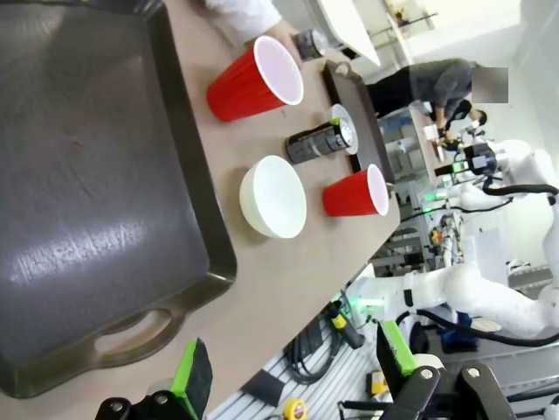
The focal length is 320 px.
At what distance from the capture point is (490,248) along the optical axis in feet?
8.433

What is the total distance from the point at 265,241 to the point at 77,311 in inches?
11.09

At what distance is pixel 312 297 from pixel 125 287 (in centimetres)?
33.4

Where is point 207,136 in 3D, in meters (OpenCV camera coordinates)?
(-0.087, -0.107, 0.406)

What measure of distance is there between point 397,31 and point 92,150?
403.2 centimetres

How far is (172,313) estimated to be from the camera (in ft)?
0.996

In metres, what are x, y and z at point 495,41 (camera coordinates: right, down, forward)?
(2.896, -2.273, 2.920)

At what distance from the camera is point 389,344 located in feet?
0.356

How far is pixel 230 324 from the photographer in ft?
1.245

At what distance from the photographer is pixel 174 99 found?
35.5 centimetres

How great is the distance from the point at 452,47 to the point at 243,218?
4.094m

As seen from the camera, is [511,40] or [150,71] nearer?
[150,71]

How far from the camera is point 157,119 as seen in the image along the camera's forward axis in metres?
0.348

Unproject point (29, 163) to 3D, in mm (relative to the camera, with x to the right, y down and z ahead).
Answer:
(-216, -47, 220)

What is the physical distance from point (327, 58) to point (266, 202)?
1.960ft

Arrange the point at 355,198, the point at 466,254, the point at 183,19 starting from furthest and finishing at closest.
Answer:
the point at 466,254
the point at 355,198
the point at 183,19

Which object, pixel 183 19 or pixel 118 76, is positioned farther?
pixel 183 19

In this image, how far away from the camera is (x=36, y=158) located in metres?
0.226

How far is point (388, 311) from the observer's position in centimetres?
92.1

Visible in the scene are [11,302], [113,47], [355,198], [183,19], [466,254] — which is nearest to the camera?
[11,302]

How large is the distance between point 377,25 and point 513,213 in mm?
3065

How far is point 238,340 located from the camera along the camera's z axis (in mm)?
385

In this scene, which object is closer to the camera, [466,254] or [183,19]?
[183,19]
